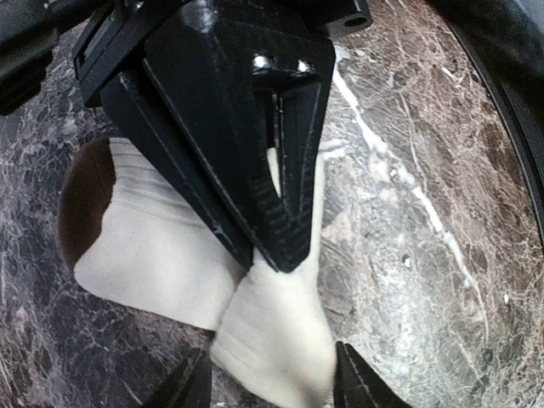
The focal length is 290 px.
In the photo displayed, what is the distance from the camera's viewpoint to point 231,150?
0.07 metres

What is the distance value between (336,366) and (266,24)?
100 mm

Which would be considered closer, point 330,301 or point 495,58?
point 330,301

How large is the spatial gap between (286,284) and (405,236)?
6.5 centimetres

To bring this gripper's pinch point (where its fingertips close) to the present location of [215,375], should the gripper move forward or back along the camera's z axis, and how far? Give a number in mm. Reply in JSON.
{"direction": "forward", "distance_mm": 20}

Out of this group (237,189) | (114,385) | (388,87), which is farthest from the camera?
(388,87)

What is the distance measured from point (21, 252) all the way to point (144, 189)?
0.09 meters

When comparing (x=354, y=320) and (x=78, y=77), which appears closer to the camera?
(x=78, y=77)

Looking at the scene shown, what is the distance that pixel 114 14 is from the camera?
0.06 m

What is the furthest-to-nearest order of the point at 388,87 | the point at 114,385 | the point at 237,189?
1. the point at 388,87
2. the point at 114,385
3. the point at 237,189

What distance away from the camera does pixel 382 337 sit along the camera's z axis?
114mm

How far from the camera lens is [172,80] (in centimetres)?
5.8

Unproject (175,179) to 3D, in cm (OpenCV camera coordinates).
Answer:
(-2.6, -0.8, 8.4)

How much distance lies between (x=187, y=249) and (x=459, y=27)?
21.9 centimetres

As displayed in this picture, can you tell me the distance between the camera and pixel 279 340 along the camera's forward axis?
0.294ft

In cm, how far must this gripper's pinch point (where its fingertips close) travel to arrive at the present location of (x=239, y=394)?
3.8

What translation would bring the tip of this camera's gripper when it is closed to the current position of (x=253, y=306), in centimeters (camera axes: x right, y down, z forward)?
(-0.6, -2.0, 0.2)

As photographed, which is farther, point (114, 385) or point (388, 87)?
point (388, 87)

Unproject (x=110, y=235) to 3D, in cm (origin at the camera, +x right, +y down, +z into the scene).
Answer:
(-7.0, 1.4, 11.9)

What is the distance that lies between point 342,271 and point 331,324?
2.3 cm

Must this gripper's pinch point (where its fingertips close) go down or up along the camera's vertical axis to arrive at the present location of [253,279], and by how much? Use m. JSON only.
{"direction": "up", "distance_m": 0.029}

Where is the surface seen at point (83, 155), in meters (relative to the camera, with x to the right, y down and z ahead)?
(-0.093, -0.026, 0.129)

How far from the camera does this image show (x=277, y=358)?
0.294 feet

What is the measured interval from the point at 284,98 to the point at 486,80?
0.15 meters

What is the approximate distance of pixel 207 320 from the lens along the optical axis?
0.374 feet

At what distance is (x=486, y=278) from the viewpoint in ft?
0.39

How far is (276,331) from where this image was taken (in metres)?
0.09
